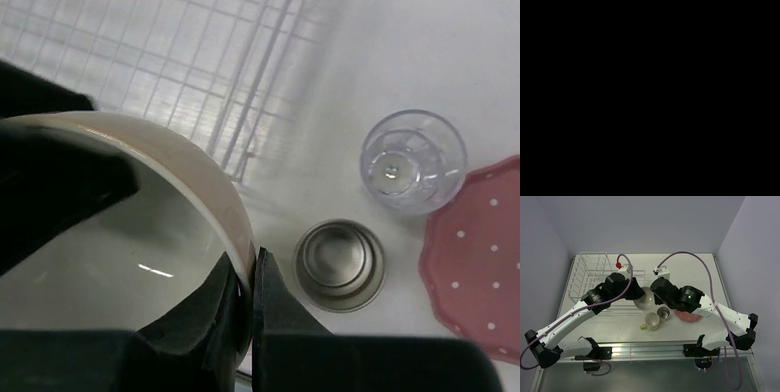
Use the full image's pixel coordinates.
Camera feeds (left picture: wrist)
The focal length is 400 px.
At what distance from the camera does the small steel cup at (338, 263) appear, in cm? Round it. 37 cm
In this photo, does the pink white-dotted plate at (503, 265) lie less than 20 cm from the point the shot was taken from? No
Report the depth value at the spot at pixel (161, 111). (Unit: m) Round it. 0.44 m
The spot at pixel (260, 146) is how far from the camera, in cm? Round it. 43 cm
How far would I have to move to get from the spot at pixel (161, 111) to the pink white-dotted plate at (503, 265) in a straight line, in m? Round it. 0.39 m
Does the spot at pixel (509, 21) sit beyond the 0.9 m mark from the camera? No
